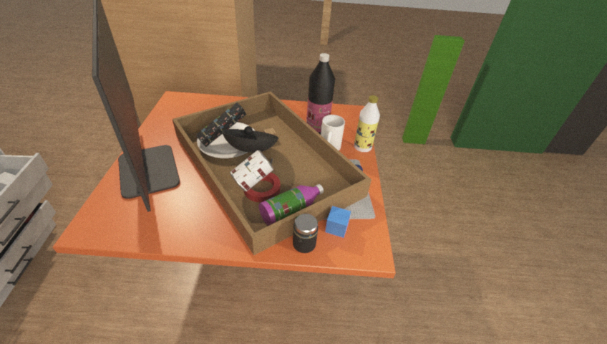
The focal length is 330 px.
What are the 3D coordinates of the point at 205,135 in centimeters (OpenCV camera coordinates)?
(-33.5, -12.3, 111.9)

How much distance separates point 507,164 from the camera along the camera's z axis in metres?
2.27

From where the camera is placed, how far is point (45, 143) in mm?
2170

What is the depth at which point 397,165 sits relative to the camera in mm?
2195

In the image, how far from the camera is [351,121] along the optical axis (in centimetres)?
134.3

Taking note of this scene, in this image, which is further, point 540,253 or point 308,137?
point 540,253

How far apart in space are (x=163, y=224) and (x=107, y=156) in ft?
4.91

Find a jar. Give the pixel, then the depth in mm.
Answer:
(305,233), 810 mm

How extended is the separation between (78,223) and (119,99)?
38.6cm

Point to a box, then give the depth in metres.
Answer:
(221,124), 1.127 metres

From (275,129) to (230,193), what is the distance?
0.36 m

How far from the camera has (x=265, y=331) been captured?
1370 mm

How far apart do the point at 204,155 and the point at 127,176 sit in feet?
0.81

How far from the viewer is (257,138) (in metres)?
1.17

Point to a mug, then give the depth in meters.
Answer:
[333,132], 1.128 meters

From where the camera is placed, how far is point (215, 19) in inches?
69.52

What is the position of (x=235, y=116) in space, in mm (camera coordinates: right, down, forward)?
(-235, -192, 1140)

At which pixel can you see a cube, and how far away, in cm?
[338,221], 88.5 cm

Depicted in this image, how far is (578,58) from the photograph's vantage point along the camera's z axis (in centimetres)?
190.2

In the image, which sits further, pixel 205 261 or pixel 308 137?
pixel 308 137

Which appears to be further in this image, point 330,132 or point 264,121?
point 264,121
